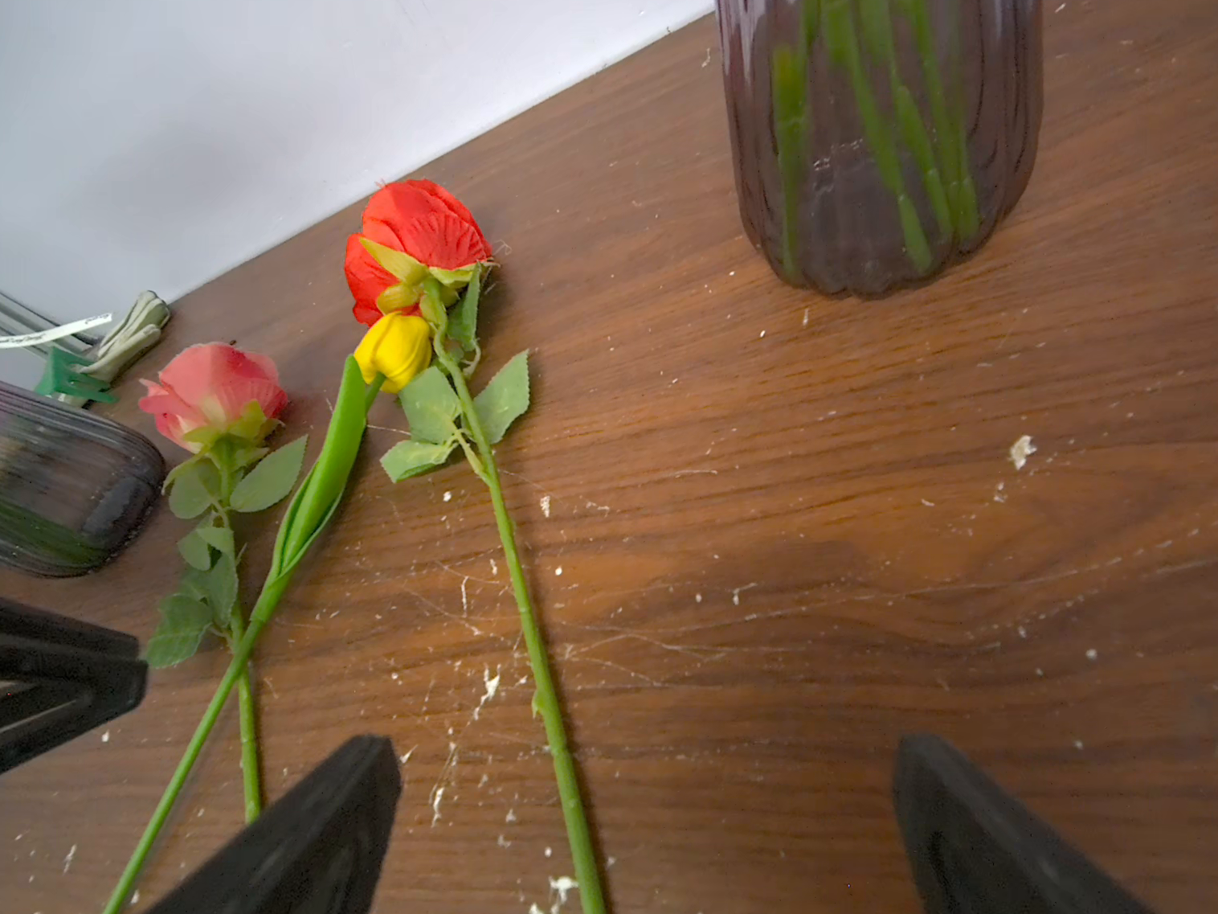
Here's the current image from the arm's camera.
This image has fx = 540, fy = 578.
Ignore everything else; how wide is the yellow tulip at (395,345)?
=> Approximately 1.8in
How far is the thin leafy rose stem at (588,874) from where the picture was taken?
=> Approximately 6.0in
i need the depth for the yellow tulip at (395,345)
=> Approximately 11.9in
